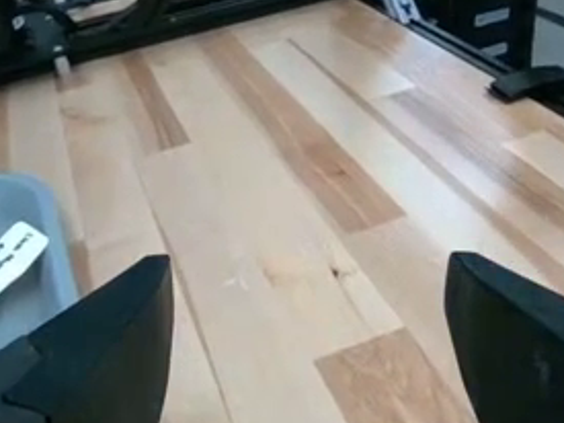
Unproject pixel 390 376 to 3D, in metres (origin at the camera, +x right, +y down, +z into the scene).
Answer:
(0.047, 0.071, 0.295)

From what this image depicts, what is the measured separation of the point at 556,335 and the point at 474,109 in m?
0.419

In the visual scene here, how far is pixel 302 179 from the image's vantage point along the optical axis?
42.9 cm

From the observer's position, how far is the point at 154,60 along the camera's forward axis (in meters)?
0.625

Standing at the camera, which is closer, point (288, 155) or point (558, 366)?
point (558, 366)

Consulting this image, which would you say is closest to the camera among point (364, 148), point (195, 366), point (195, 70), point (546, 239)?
point (195, 366)

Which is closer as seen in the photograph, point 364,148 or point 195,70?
point 364,148

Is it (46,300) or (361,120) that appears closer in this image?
(46,300)

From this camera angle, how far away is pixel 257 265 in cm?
36.5

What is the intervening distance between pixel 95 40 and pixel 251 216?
1.103ft

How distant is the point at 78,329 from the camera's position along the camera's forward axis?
7.7 cm

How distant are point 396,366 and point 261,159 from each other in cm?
20.0

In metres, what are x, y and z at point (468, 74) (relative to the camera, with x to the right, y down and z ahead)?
(0.146, -0.107, 0.521)

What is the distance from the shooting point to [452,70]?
53.1 cm

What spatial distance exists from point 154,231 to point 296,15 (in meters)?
0.359

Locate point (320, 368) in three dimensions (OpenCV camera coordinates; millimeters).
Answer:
(17, 70, 303)

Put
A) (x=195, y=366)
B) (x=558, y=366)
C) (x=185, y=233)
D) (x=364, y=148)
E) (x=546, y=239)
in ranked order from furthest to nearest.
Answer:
(x=364, y=148)
(x=185, y=233)
(x=546, y=239)
(x=195, y=366)
(x=558, y=366)

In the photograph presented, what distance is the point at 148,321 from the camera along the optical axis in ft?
0.289

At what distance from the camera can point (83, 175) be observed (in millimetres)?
468

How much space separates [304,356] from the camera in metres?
0.310

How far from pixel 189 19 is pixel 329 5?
0.147m

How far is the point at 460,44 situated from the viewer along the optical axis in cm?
56.9

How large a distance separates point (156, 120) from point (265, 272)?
213mm
